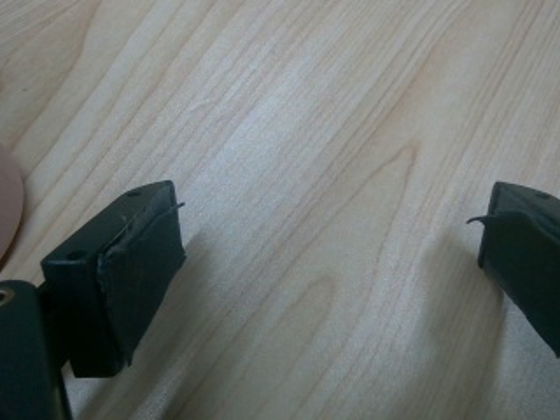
### The spot at x=231, y=48 and the spot at x=459, y=266: which one is nearer to the camera?
The spot at x=459, y=266.

### The spot at x=126, y=128 and the spot at x=244, y=387: which one is nearer to the camera?
The spot at x=244, y=387.

### How far into the scene is the spot at x=196, y=209, counting from the camera in cm?
10.9 cm.

### Determine the distance from the spot at x=459, y=266 to the spot at x=553, y=168. In cm, please.
4.6 cm.

